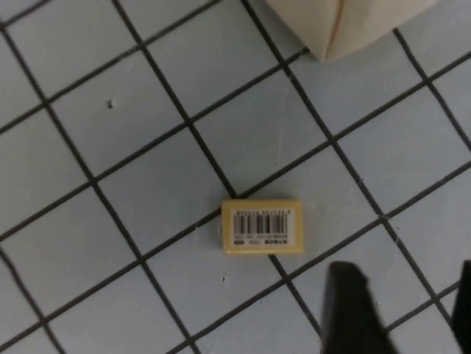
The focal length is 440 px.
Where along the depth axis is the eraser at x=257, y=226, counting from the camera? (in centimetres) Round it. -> roughly 19cm
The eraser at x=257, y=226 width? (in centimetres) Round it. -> roughly 2cm
